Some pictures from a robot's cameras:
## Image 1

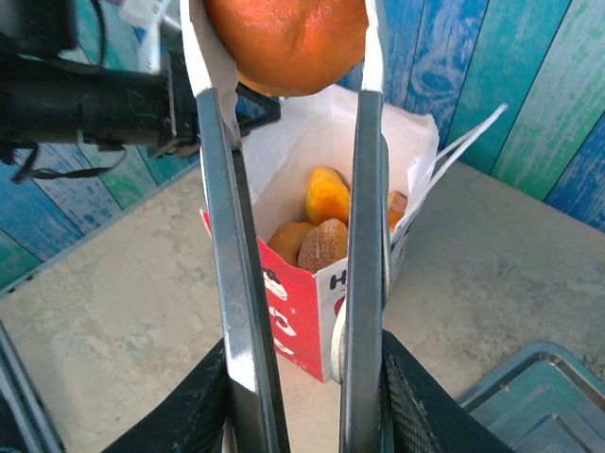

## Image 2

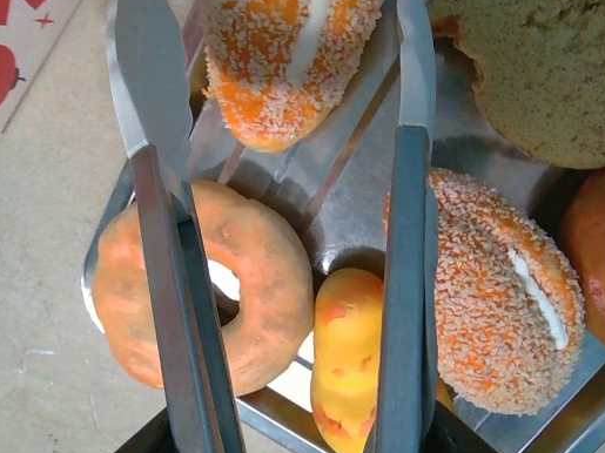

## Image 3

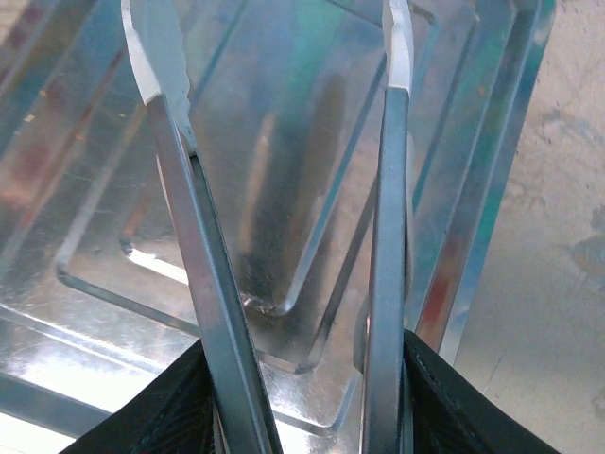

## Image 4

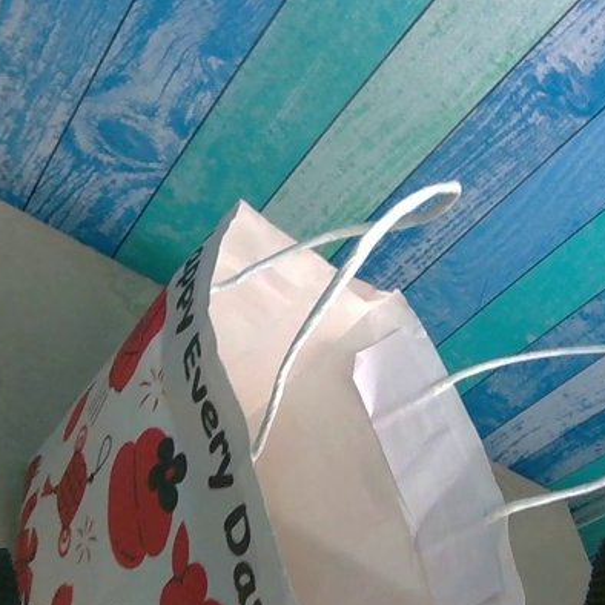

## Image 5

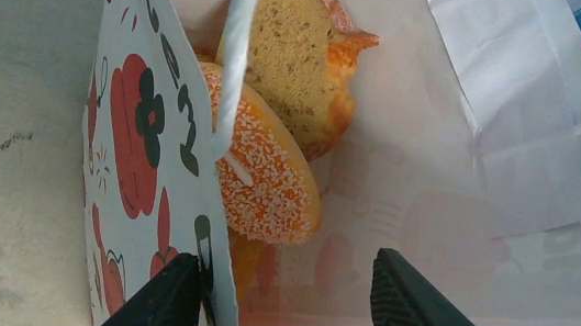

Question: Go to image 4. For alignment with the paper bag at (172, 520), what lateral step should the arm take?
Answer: 4.7 cm left

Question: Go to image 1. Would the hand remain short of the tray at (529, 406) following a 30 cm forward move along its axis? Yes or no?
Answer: no

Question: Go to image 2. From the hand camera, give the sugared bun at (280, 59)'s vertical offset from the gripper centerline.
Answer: 6.4 cm up

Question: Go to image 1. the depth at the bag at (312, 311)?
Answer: 29.4 cm

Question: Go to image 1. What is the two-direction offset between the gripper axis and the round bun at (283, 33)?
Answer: 0.9 cm left and 7.3 cm up

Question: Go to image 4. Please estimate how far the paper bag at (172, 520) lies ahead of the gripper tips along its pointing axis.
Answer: 10.1 cm

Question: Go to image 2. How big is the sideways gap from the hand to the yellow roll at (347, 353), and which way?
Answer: 1.9 cm right

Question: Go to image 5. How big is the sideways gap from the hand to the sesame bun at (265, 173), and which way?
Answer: 1.0 cm left

